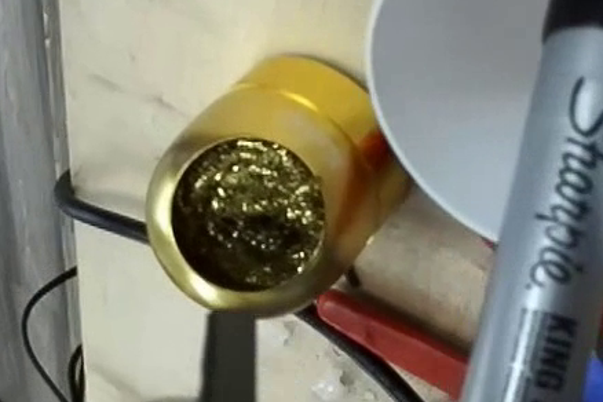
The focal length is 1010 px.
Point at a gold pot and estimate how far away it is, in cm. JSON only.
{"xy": [276, 181], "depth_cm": 29.5}
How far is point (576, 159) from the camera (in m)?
0.170
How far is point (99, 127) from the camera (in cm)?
41.2
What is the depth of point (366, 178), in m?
0.306
